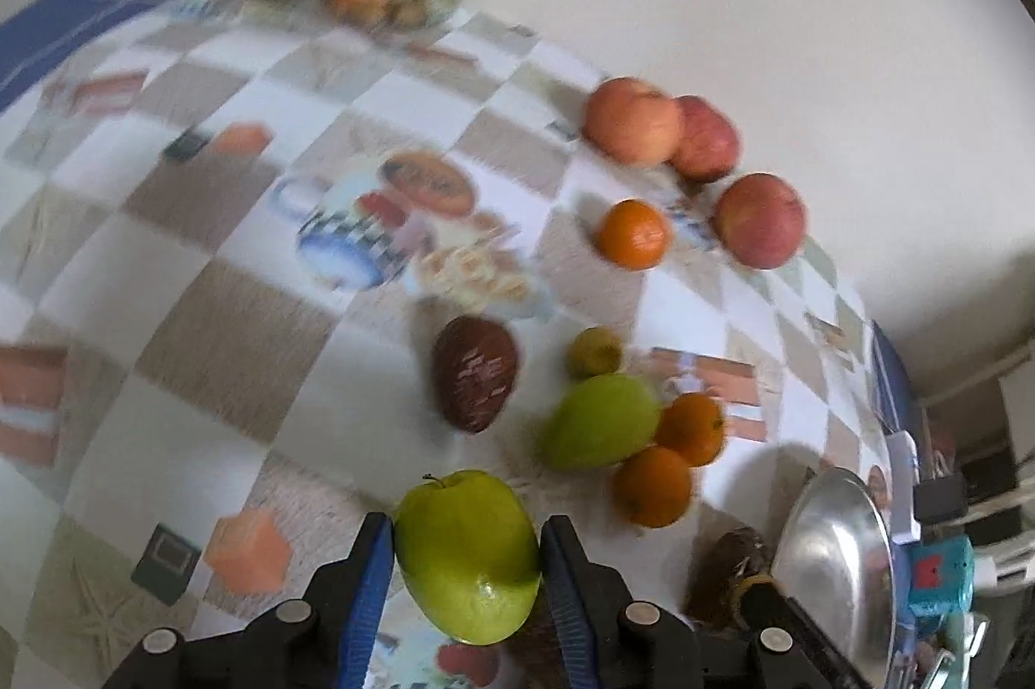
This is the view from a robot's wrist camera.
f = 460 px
Would a stick that only spans the distance from the camera to the peach-coloured apple at <630, 119> be long enough to touch the dark wrinkled fruit at <476, 362> from the camera? -> yes
If the green apple at <464, 530> is handed over to where the peach-coloured apple at <630, 119> sits, which way does it travel in the image, right or left? -> right
With focus locked on the peach-coloured apple at <630, 119>, does the dark wrinkled fruit at <476, 362> sit behind the focus or in front of the focus? -> in front of the focus
